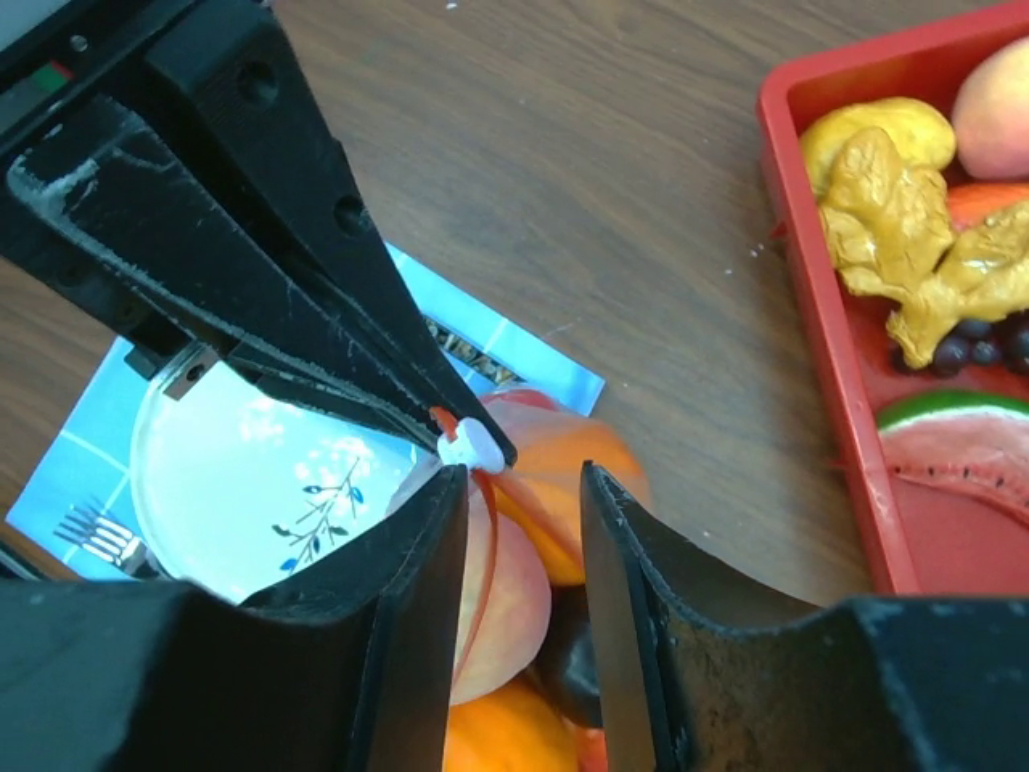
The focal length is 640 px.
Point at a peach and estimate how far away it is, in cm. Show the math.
Position in the image: (991, 105)
Endpoints: (990, 57), (990, 179)
Span in the image = 179 − 57 = 122 px
Physical span ≈ 6.3 cm
Distance = focal length × physical span ÷ span in the image = 640 × 6.3 ÷ 122 = 33.0 cm
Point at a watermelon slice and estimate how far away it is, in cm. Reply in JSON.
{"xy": [959, 443], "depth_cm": 35.2}
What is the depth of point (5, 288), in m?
0.462
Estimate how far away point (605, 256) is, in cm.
41.4
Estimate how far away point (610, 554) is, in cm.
9.4
